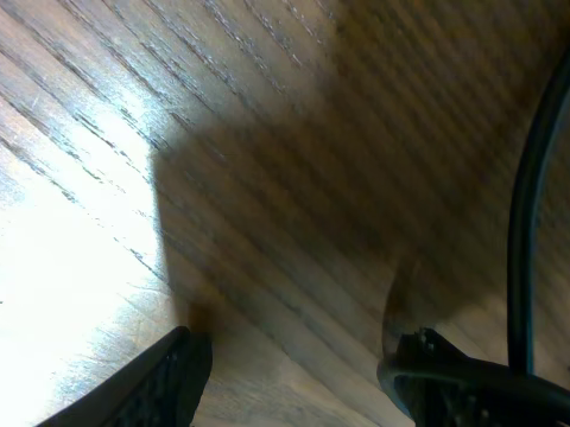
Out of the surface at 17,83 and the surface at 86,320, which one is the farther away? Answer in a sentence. Ranking the surface at 17,83 and the surface at 86,320 by depth, the farther comes out as the surface at 86,320.
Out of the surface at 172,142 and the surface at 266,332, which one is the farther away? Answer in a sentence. Ranking the surface at 172,142 and the surface at 266,332 by depth, the farther comes out as the surface at 266,332.
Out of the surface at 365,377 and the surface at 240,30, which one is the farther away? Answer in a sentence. Ranking the surface at 365,377 and the surface at 240,30 by depth, the farther comes out as the surface at 365,377.
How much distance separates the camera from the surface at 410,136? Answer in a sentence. The surface at 410,136 sits 81 millimetres from the camera.
